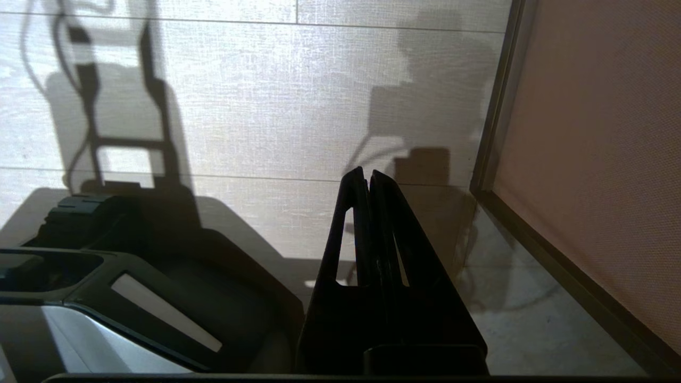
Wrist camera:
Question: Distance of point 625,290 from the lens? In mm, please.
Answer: 235 mm

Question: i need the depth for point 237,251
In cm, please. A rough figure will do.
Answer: 53 cm

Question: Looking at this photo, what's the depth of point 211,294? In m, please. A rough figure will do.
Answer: 0.44 m

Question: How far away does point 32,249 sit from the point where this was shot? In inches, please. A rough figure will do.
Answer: 12 in

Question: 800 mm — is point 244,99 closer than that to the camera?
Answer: Yes

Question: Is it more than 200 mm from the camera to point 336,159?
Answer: Yes

